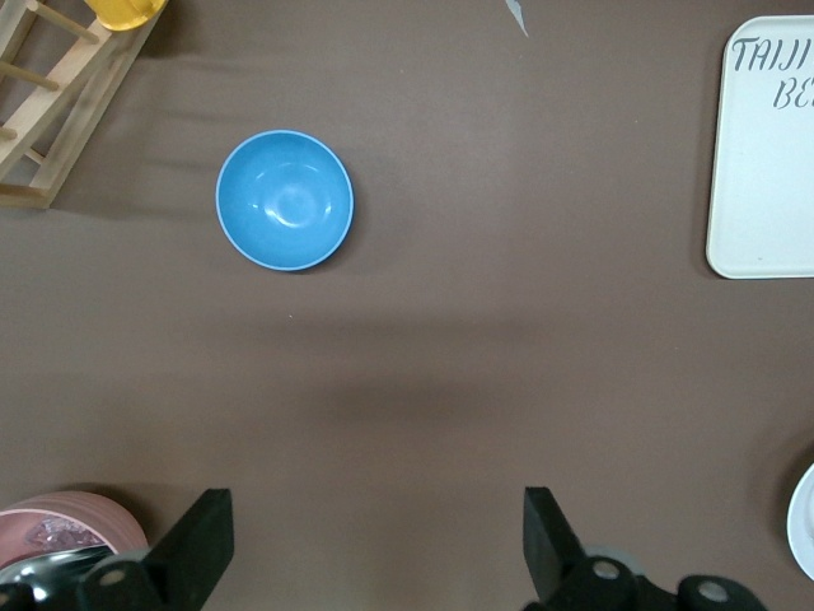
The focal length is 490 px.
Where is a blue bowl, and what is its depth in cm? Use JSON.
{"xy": [282, 201], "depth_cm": 52.2}
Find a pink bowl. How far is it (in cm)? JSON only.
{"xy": [56, 509], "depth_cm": 52.5}
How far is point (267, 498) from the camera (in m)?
0.596
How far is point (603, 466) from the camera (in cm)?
59.0
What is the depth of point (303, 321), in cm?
55.6
